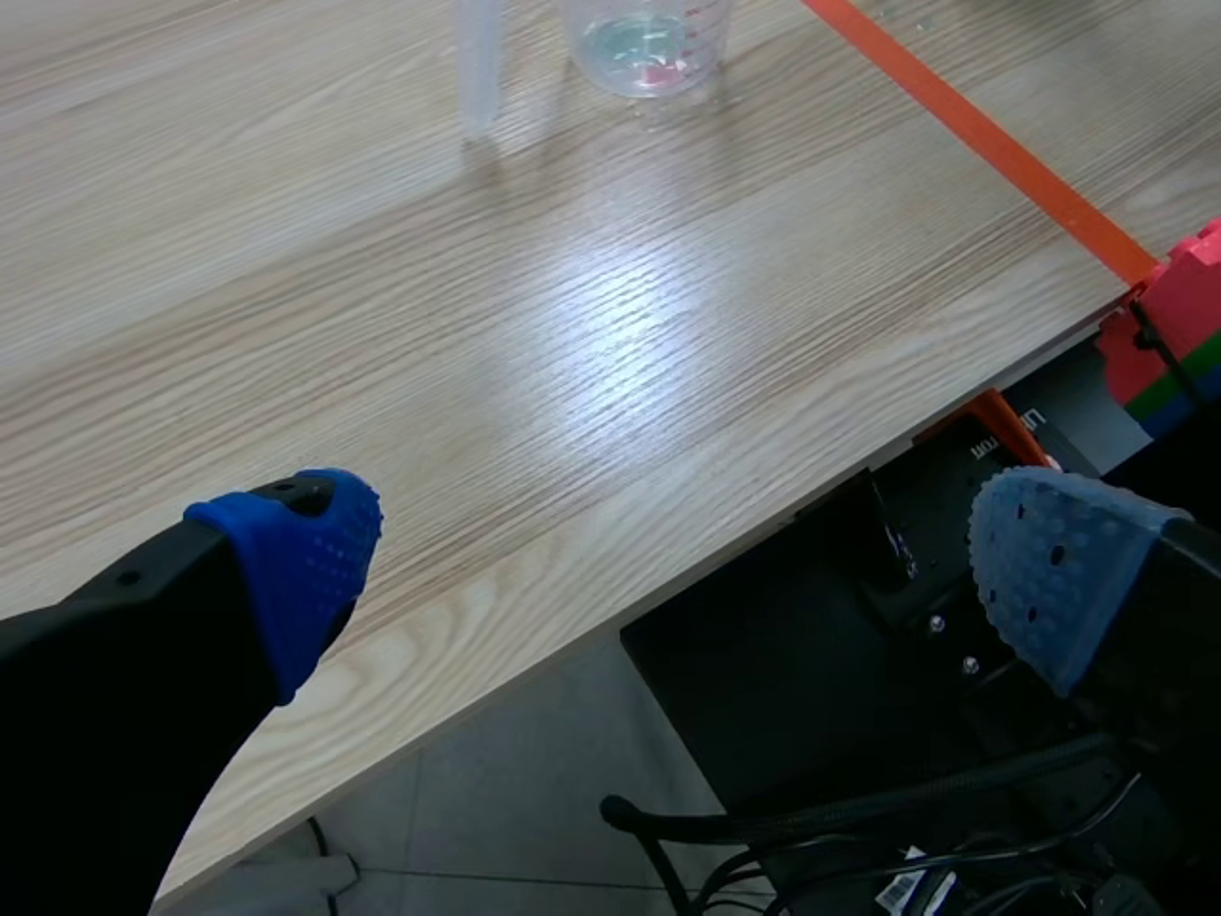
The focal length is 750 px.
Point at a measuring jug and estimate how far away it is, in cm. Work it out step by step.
Position in the image: (645, 48)
Opposite edges: (571, 48), (724, 48)
Size in pixels = 724 − 571 = 153 px
Actual size ≈ 7.0 cm
Distance from the camera = focal length × actual size / size in pixels = 750 × 7.0 / 153 = 34.3 cm
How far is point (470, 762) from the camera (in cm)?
90.2
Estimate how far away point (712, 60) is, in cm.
34.7
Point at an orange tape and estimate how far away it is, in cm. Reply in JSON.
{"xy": [1054, 195], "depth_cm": 32.3}
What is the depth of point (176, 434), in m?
0.280
